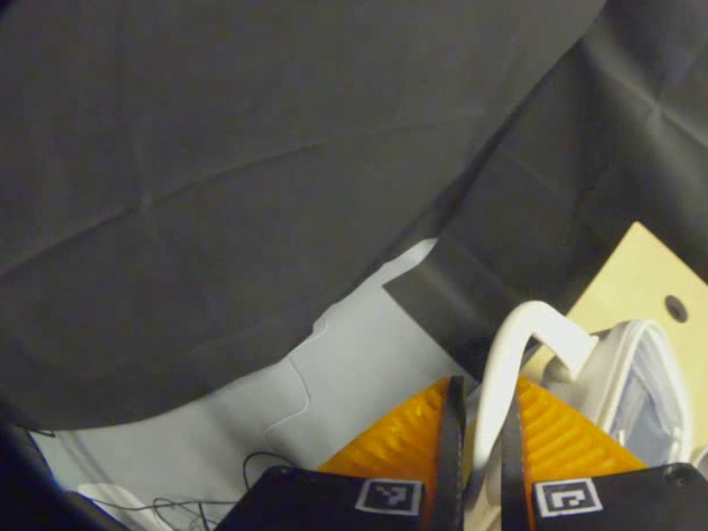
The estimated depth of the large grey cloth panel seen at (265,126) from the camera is 19in.
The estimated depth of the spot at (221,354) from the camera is 35in.
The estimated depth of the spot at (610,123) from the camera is 27in.
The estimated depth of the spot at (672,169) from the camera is 23in.
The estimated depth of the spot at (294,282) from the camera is 34in.
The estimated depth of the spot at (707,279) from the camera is 23in.
